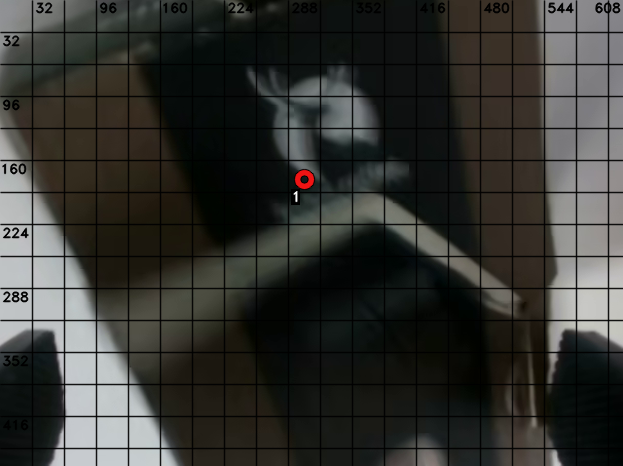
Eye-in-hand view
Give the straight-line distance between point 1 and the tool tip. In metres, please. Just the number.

0.04

